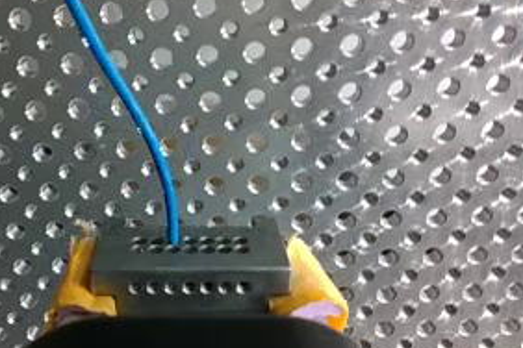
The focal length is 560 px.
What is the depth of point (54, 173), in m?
0.265
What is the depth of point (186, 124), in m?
0.255
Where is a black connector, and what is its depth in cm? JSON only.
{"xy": [190, 258], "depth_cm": 11.9}
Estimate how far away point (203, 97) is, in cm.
24.8
